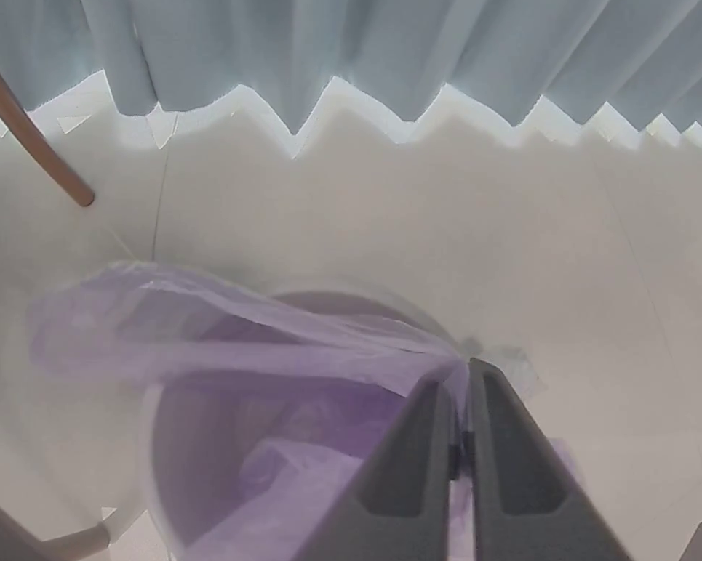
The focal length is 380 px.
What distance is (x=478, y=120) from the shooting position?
0.62 m

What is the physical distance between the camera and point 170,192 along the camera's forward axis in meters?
0.52

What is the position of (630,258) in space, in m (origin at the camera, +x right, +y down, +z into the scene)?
(0.501, -0.015, 0.569)

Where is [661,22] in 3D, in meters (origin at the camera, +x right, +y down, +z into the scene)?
(0.468, -0.380, 0.350)

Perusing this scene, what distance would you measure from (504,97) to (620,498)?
26.46 inches

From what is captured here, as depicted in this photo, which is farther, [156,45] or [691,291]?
[691,291]

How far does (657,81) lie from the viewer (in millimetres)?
509

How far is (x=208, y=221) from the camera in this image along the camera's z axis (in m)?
0.52

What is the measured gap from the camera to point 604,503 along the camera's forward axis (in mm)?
443

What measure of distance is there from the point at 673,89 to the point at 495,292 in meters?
0.58

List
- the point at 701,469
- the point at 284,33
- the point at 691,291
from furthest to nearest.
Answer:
the point at 691,291
the point at 701,469
the point at 284,33

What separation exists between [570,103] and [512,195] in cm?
23.6

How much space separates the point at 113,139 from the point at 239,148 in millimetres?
203

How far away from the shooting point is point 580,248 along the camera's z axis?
0.57 meters

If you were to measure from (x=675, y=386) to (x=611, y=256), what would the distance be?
26.3 centimetres

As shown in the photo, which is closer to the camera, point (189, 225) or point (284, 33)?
point (284, 33)

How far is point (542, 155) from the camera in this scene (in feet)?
2.02

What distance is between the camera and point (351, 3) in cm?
42.4

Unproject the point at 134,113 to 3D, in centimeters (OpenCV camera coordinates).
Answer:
(-32.9, -21.9, 50.0)

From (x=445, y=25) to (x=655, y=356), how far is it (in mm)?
631

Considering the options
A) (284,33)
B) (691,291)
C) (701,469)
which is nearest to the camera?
(284,33)

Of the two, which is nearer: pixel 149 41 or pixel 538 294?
pixel 149 41

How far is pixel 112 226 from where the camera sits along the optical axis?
497 mm
